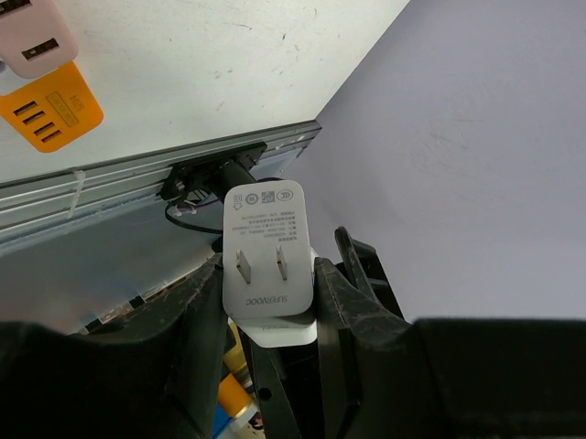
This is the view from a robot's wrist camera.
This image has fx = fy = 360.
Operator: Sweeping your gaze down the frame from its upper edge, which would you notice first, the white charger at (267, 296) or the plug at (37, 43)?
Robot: The plug
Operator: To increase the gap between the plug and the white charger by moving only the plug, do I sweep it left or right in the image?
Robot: Left
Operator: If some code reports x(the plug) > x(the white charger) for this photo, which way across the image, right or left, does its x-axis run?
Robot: Left
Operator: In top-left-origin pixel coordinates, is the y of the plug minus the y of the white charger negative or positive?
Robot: Negative
